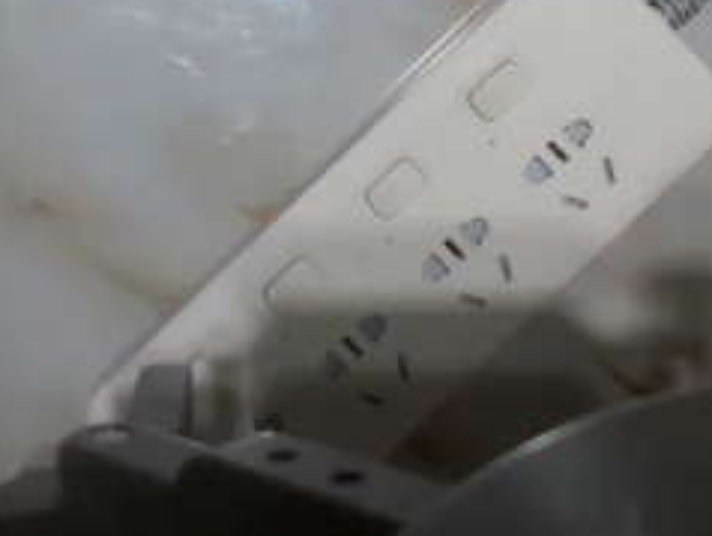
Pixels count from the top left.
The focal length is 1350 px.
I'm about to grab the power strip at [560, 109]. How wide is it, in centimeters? 7.3 centimeters.
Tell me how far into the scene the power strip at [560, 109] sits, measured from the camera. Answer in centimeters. 40.4 centimeters.
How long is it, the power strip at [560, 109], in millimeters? 179 millimeters.
